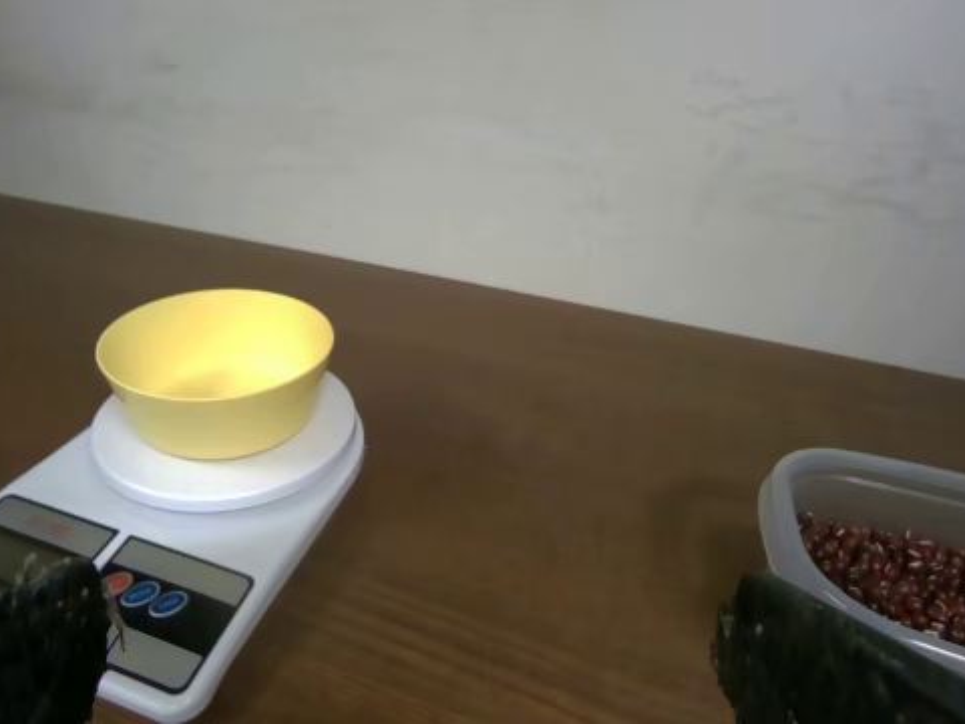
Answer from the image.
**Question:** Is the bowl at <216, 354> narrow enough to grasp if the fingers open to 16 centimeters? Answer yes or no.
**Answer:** yes

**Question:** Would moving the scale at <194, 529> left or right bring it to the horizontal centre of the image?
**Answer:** right

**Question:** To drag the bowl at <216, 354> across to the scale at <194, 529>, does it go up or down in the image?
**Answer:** down

